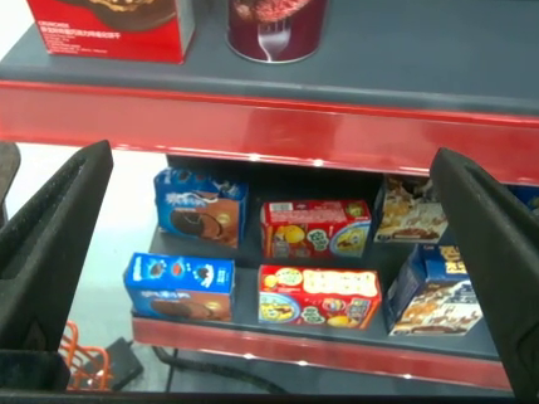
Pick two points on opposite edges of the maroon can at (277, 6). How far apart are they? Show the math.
Real size ≈ 6.2 cm
Edges: (228, 6), (327, 6)
Apparent size = 327 - 228 = 99 px
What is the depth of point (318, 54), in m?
0.274
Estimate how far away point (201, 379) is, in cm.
90.6
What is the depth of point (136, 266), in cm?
52.5
